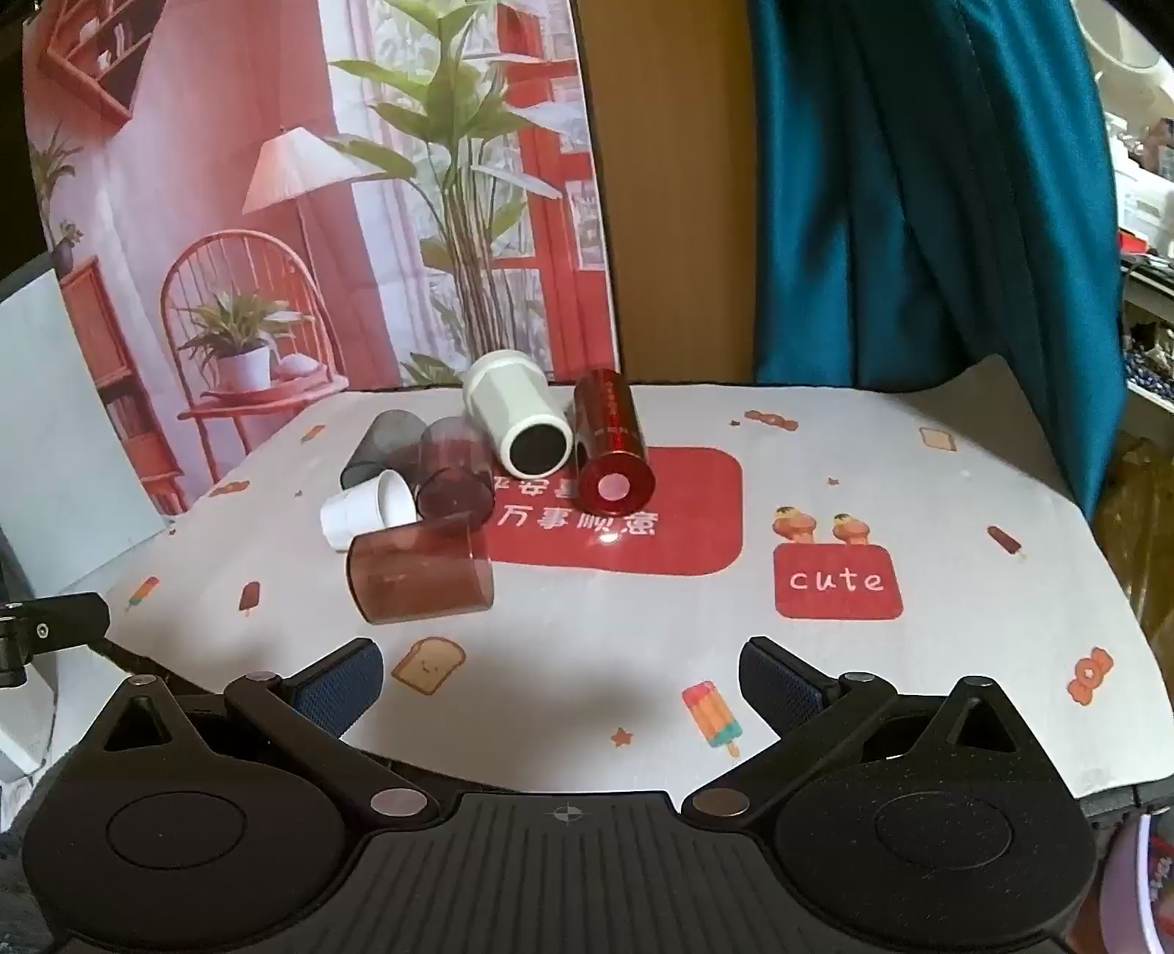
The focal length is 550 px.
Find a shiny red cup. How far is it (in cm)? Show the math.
Position in the image: (611, 448)
Endpoints: (580, 443), (643, 442)
Apparent span = √((643 - 580)² + (443 - 442)²) = 63 px
Real span ≈ 5.1 cm
Depth = focal length × real span / apparent span = 550 × 5.1 / 63 = 44.5 cm
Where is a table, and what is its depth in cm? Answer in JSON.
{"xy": [918, 478], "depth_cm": 42.1}
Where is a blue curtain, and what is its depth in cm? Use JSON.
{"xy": [918, 184], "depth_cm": 34.8}
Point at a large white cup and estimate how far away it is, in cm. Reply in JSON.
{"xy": [519, 419], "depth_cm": 45.9}
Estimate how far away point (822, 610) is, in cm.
32.7
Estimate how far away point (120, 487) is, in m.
1.308
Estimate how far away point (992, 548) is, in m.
0.335
